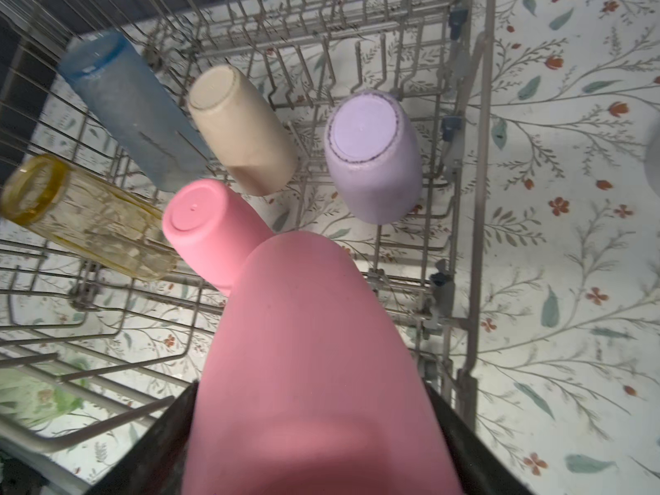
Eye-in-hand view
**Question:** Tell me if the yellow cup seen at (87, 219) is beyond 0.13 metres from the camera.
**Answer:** yes

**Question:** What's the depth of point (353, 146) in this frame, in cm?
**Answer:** 17.8

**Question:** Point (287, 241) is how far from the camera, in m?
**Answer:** 0.127

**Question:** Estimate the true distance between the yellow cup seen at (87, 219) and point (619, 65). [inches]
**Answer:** 20.6

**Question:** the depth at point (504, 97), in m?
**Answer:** 0.311

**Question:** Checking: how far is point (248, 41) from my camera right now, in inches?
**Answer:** 16.5

